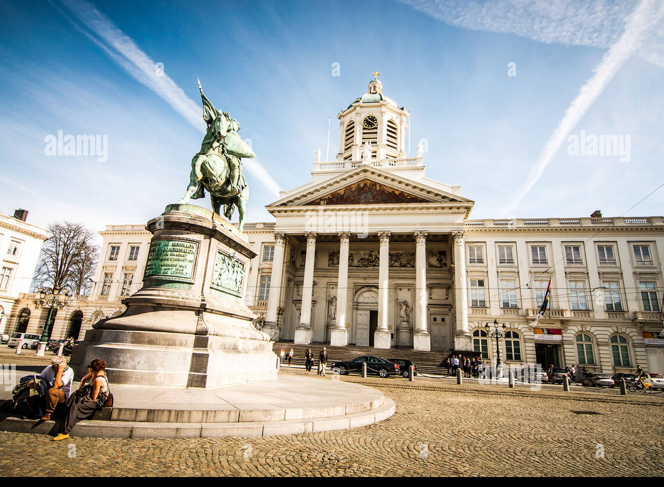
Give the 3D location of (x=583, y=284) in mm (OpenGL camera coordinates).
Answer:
(22544, -3648, -32498)

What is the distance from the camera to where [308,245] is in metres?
33.3

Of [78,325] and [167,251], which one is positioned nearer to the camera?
[167,251]

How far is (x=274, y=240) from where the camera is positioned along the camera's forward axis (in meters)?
39.4

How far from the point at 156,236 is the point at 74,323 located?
4329 centimetres

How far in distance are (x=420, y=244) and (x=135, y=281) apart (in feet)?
102

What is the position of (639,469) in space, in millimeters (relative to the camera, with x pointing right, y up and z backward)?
(3703, -2720, -4330)

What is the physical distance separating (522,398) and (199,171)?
41.9ft

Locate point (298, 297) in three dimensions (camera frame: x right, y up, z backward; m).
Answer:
(-3.32, -5.37, -36.67)

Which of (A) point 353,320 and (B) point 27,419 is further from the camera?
(A) point 353,320

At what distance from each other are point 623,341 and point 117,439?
126 feet

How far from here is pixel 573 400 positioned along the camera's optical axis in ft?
42.9

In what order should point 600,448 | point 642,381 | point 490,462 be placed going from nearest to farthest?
point 490,462 < point 600,448 < point 642,381

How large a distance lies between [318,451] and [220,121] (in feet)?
25.1

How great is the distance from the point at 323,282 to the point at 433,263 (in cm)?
1103

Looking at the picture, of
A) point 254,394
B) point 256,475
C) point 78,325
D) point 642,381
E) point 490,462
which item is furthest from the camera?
point 78,325

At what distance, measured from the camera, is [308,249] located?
33244 millimetres

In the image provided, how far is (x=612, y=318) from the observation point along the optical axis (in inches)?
1223

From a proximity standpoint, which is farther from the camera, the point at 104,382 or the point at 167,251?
the point at 167,251

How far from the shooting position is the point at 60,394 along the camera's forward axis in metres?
4.42

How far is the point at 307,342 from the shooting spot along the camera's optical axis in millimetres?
30304

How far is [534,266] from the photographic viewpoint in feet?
110

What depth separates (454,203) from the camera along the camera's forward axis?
31.2 meters
